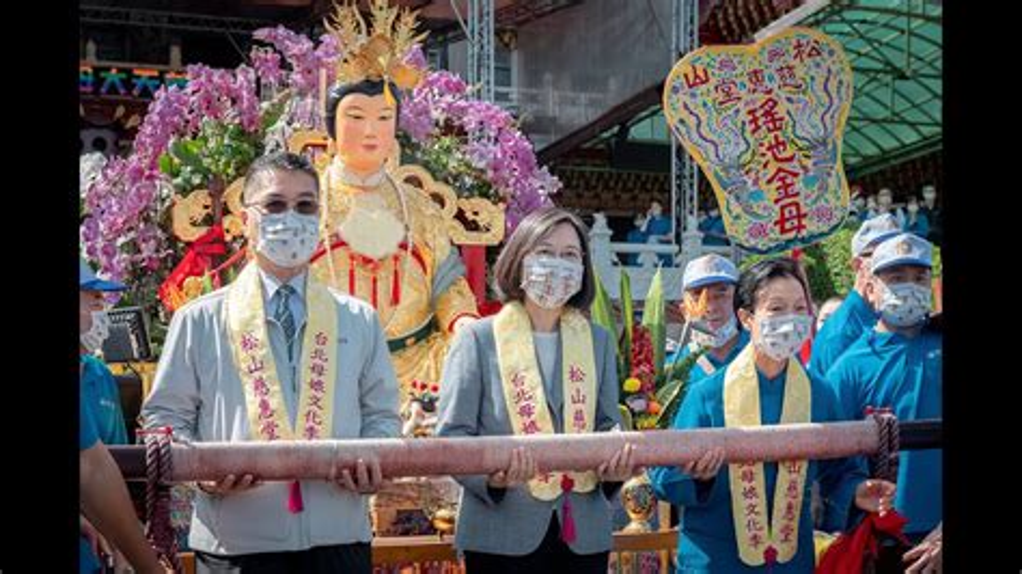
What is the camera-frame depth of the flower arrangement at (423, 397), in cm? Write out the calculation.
Edge pixels: (424, 380), (424, 411)
Actual size across the view ≈ 11.9 cm
Size in the image = 411 − 380 = 31 px
Focal length ≈ 1440 px
Distance from the camera = focal length × actual size / size in the image = 1440 × 11.9 / 31 = 552.8 cm
